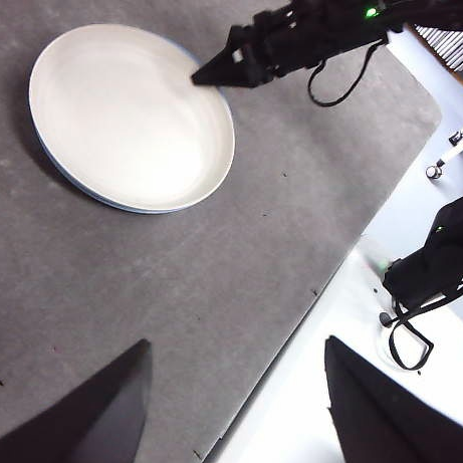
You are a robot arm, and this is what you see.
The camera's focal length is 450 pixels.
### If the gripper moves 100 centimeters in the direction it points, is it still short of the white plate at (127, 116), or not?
nope

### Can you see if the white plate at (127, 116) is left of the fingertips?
yep

